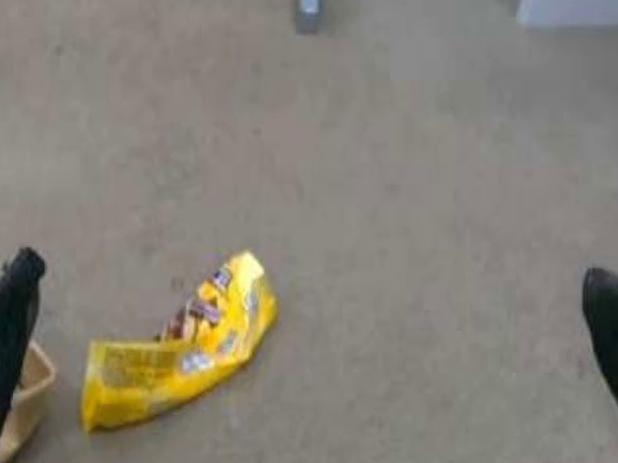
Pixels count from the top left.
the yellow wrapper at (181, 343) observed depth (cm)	52.5
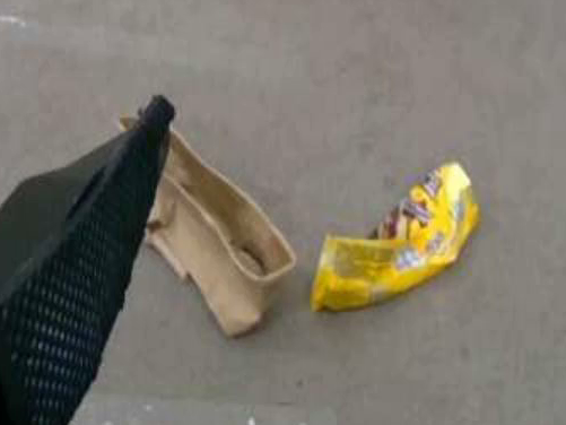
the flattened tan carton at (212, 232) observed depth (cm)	50.1
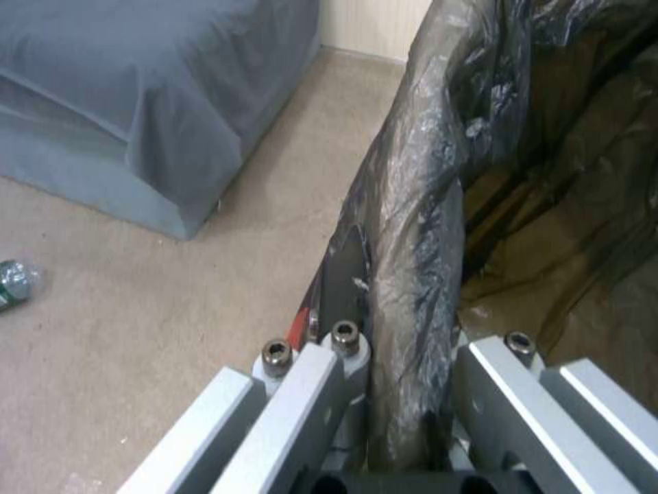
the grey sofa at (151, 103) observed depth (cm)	47.0
